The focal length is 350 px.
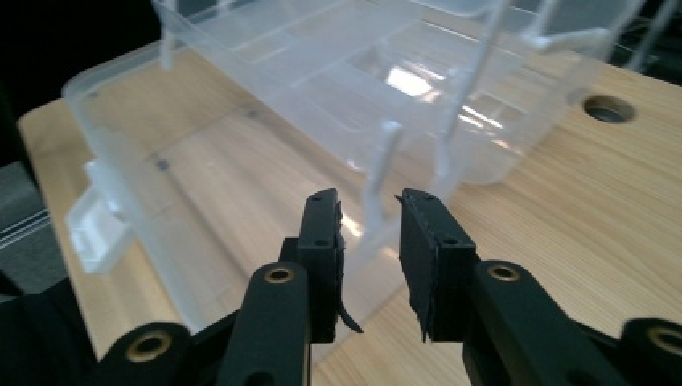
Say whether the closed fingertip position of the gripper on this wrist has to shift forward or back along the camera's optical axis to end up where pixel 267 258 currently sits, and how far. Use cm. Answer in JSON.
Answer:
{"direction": "forward", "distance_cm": 18.2}

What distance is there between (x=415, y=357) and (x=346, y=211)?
13.4 cm

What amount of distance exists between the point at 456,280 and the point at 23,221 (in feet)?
5.521

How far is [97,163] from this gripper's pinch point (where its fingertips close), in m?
0.225

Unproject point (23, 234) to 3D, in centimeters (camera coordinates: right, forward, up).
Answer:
(-112.3, 123.0, -14.6)

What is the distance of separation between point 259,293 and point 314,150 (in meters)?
0.318

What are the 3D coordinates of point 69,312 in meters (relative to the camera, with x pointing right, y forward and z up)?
(-0.262, 0.336, -0.116)

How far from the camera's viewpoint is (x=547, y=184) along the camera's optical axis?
0.316 m

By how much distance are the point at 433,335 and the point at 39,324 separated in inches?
15.55

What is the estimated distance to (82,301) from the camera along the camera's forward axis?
287 millimetres

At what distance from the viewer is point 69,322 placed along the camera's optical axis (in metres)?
0.326

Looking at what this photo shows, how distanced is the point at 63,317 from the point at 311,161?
0.919 feet

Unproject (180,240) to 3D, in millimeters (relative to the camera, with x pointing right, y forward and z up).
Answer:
(-144, 316, -43)

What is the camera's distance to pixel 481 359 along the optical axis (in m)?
0.069

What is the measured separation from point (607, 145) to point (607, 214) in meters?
0.089

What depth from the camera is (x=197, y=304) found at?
0.274 m

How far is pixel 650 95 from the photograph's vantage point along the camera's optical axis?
1.237 feet

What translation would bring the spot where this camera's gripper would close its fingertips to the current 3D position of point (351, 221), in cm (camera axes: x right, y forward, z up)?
(0.1, 19.8, -1.9)

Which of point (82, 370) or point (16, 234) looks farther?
point (16, 234)

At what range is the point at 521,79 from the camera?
418mm

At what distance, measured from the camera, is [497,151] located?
345 millimetres

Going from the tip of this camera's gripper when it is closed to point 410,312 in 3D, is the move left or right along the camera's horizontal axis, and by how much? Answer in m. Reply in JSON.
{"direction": "right", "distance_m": 0.042}

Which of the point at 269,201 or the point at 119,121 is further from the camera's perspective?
the point at 119,121

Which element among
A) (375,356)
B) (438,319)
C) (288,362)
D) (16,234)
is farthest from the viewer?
(16,234)

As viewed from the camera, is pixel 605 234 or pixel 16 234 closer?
pixel 605 234

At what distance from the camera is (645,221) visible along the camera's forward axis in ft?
0.925

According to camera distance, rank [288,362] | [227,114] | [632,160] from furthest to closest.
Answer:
1. [227,114]
2. [632,160]
3. [288,362]
